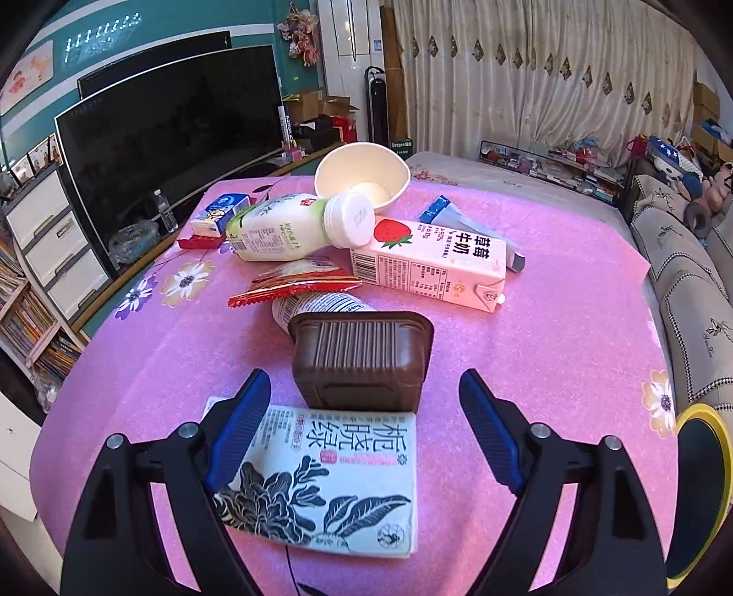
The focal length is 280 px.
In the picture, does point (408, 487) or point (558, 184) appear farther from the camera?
point (558, 184)

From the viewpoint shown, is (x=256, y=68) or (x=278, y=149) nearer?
(x=256, y=68)

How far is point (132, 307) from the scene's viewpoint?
24.5cm

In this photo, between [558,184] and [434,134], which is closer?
[558,184]

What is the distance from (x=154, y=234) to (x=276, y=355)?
135.0 centimetres

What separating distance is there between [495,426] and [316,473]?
81 millimetres

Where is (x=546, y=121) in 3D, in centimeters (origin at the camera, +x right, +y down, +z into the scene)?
(162.3, -158.9, 173.3)

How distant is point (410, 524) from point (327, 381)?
0.074m

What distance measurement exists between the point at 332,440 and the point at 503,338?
140 millimetres

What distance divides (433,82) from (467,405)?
111.82 inches

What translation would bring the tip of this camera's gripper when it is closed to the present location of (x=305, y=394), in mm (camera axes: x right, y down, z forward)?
(-28, 7, -5)

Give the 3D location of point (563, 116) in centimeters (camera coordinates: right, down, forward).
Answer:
(174.0, -160.7, 159.0)

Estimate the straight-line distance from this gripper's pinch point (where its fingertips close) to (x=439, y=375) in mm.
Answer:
66

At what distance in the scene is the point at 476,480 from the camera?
12.4cm

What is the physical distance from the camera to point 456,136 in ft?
7.396

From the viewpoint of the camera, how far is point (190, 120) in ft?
3.771

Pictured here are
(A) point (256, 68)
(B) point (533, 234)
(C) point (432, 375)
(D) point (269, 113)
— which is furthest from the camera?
(D) point (269, 113)

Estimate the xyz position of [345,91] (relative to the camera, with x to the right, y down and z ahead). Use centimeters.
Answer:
(-16.1, -178.6, 191.9)

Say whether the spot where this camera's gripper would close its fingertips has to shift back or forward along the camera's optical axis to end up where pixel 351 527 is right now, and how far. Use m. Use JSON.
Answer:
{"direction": "back", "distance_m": 0.038}

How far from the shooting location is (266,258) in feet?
0.799

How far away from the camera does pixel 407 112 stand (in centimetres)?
230.2

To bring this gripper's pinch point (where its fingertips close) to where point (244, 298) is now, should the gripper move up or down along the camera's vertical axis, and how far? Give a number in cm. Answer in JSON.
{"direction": "up", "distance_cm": 3.7}

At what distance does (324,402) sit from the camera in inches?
5.03

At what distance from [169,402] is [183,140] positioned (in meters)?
1.685

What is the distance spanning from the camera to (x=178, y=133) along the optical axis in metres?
1.129

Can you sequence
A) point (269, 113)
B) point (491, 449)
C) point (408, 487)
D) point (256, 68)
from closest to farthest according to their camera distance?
point (491, 449) < point (408, 487) < point (256, 68) < point (269, 113)

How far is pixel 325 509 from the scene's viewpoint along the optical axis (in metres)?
0.097
